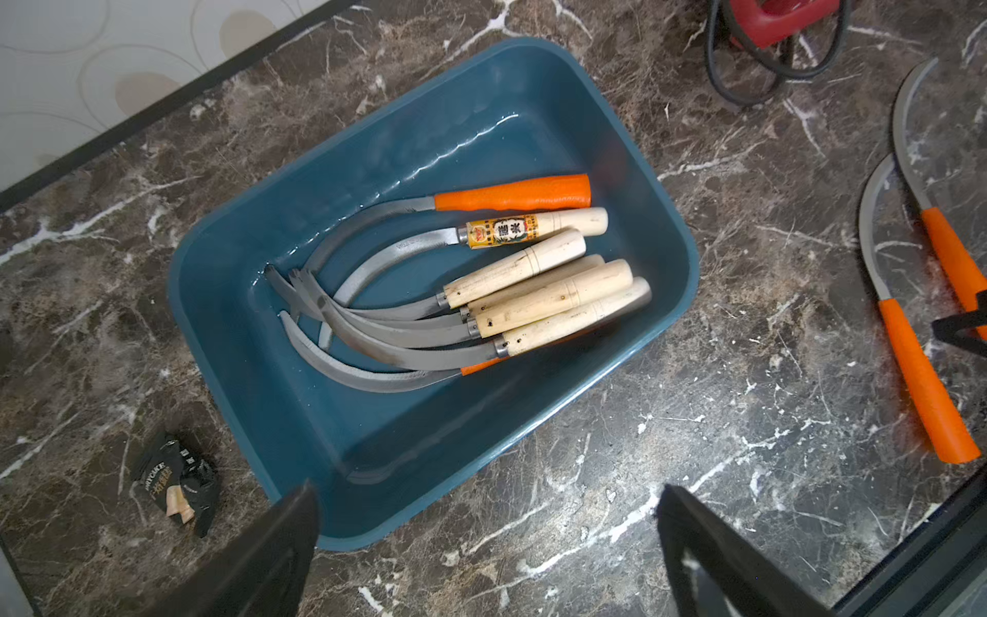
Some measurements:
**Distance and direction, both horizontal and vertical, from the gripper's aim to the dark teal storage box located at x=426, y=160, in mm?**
58 left, 57 up

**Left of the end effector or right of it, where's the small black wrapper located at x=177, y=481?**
left

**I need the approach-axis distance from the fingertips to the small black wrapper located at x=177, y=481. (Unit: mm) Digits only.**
126

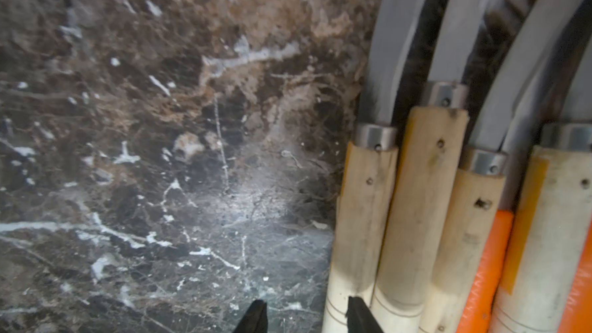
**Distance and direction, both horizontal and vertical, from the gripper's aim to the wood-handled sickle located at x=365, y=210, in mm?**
23 right, 38 up

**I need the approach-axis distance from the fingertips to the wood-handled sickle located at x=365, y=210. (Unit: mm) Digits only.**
15

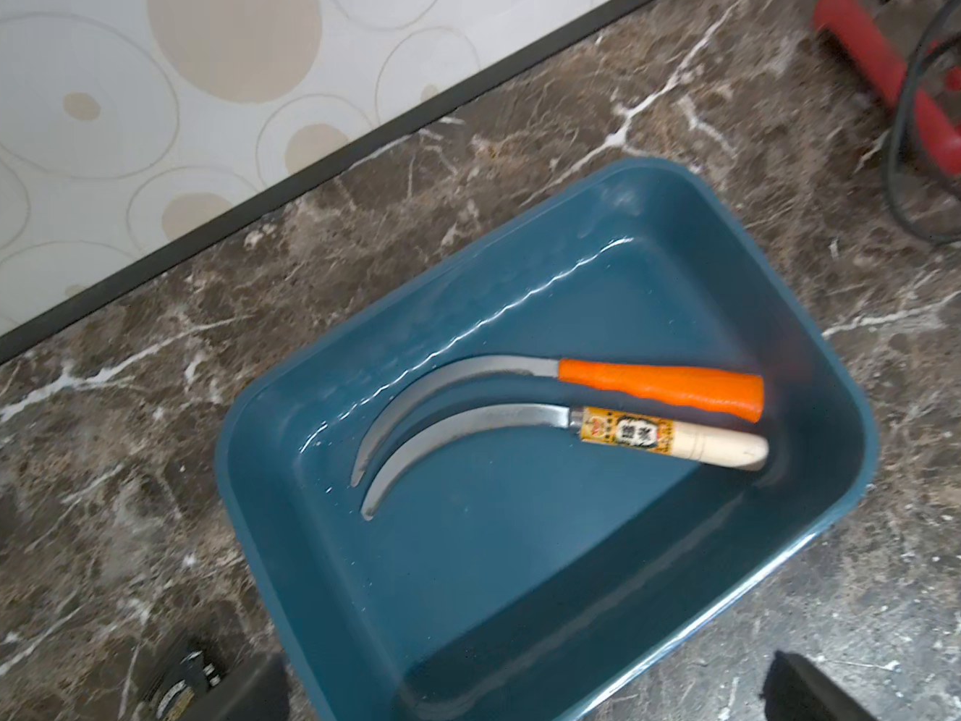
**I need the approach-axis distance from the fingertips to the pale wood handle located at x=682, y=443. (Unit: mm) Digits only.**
219

